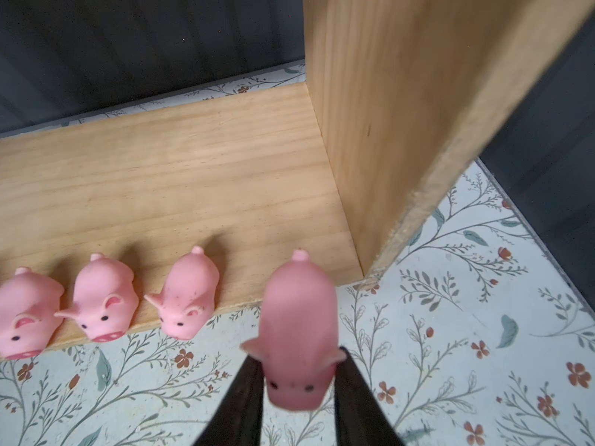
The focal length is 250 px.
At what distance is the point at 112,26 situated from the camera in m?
0.315

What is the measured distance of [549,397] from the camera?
187mm

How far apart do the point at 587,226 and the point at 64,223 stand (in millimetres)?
461

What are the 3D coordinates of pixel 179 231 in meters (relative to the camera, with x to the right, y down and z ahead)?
(-0.090, 0.006, 0.193)

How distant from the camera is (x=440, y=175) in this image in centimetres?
7.5

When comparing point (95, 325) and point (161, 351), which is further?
point (161, 351)

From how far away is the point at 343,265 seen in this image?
0.567 ft

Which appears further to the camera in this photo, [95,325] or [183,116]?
[183,116]

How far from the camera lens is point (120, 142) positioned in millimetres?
239

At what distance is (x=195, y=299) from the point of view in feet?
0.490

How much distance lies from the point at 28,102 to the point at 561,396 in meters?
0.673

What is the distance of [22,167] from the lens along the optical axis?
0.233 m

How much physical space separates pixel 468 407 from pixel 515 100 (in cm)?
21.9

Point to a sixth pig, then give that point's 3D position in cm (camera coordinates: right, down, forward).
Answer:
[296, 329], at (0.0, 3.2, 8.3)

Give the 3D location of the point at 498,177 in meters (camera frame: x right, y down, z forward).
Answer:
(0.250, -0.054, 0.309)

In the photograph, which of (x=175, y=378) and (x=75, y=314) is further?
(x=175, y=378)

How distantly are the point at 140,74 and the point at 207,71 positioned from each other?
0.311 feet

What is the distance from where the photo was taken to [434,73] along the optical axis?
0.201ft
